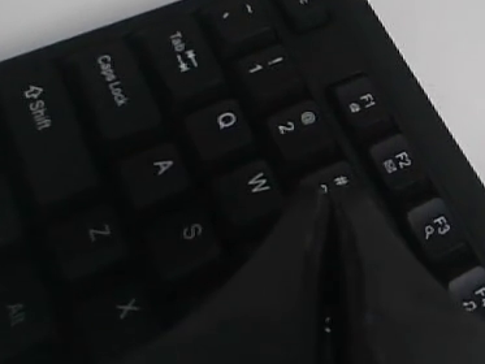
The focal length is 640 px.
**Question:** How far across, left or right, is the keyboard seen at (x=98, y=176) from the jaws?
A. right by 5.5 centimeters
B. left by 5.5 centimeters
**Answer:** B. left by 5.5 centimeters

**Question:** Forward distance along the gripper's axis, fingertips to the keyboard?
A. 7.4 centimeters
B. 3.9 centimeters
**Answer:** B. 3.9 centimeters

